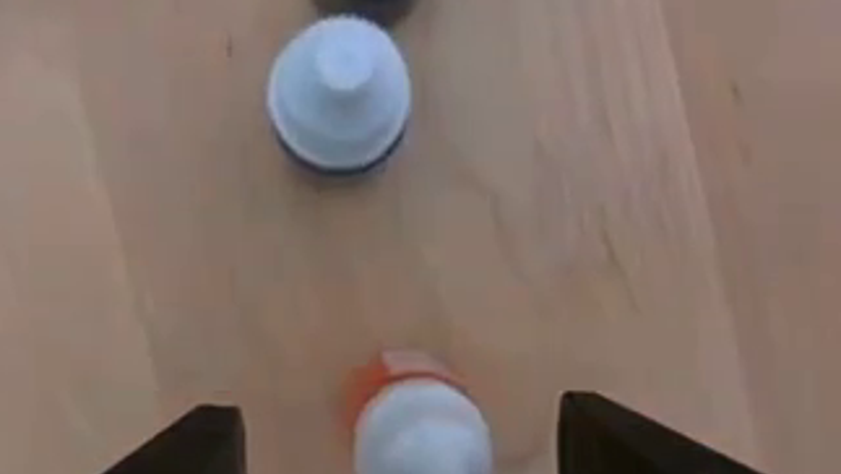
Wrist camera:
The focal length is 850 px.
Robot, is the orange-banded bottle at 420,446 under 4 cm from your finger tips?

yes

